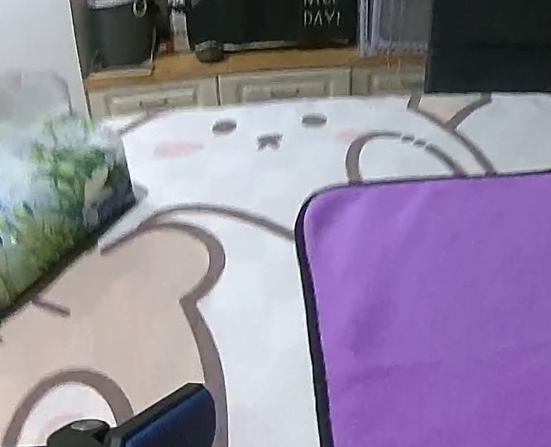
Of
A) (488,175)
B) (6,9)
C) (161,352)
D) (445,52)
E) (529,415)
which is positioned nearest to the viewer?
(529,415)

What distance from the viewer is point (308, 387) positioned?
12.45 inches

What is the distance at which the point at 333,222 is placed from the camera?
0.427 metres

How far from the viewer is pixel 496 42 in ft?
3.797

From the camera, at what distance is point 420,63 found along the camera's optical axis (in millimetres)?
2036

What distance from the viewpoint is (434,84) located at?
4.026ft

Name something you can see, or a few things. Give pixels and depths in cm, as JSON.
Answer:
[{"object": "purple towel", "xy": [513, 316], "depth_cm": 33.8}, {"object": "plastic bag", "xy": [16, 206], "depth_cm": 37.3}, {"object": "patterned table cover", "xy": [221, 308], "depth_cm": 37.3}]

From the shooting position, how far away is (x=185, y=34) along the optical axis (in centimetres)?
213.1

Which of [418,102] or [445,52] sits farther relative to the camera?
[445,52]

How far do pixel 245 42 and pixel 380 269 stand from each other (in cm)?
186.2

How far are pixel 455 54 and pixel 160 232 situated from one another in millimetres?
933

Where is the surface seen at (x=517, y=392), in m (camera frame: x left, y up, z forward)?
(-0.129, -0.092, 0.291)

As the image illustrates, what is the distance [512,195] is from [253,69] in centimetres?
172.9

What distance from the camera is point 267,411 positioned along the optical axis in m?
0.306

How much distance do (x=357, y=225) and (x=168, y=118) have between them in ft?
0.890

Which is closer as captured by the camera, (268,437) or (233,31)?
(268,437)

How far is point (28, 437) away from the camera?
11.85 inches

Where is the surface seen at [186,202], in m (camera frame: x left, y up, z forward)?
(0.072, 0.017, 0.473)
